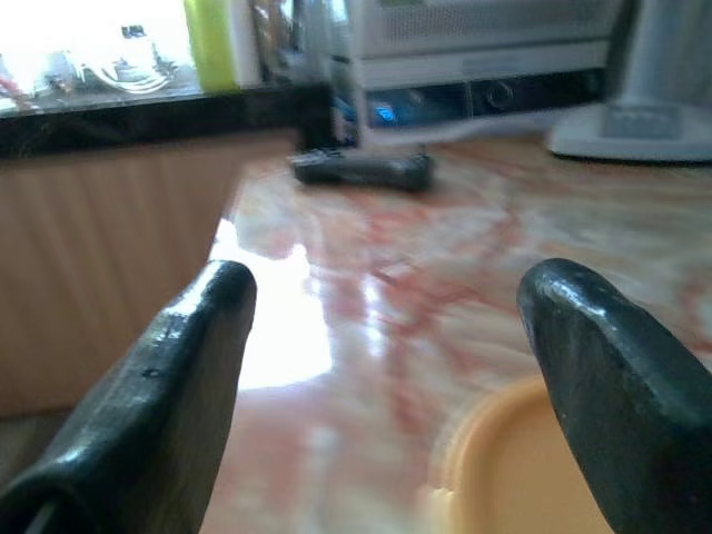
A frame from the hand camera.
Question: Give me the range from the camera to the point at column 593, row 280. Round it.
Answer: 8 cm

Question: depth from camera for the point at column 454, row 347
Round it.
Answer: 29 cm

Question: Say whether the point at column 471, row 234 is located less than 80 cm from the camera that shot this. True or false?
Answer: true

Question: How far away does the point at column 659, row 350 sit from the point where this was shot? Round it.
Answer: 7 cm

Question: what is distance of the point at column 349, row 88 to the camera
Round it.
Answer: 95 cm

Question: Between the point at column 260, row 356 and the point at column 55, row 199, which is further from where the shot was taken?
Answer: the point at column 55, row 199

